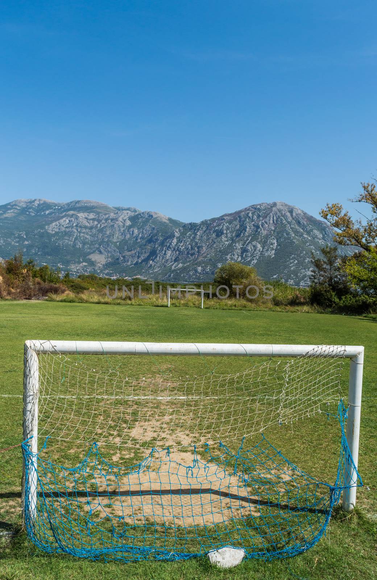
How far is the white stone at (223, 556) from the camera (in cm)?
281.4
